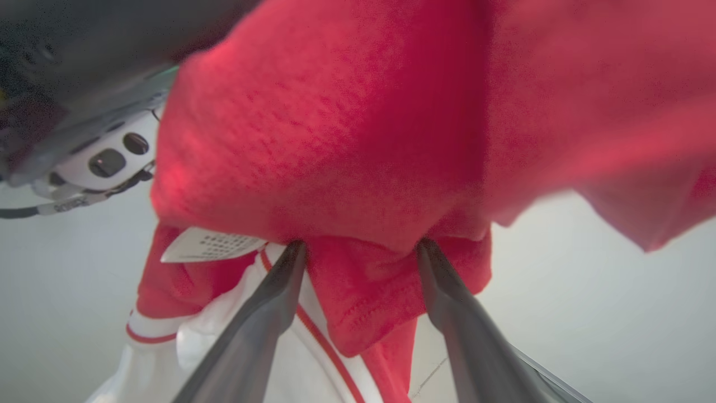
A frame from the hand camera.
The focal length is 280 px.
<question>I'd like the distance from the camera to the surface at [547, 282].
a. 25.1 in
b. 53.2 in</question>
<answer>a</answer>
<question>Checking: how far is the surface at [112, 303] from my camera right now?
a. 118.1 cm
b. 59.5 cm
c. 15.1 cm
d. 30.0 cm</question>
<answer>b</answer>
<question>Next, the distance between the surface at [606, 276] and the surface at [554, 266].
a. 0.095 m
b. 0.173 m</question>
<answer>a</answer>
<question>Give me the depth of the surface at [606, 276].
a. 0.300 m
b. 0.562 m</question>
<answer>b</answer>
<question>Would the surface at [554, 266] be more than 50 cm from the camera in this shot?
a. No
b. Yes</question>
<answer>b</answer>
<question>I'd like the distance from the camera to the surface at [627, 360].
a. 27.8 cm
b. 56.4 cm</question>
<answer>b</answer>
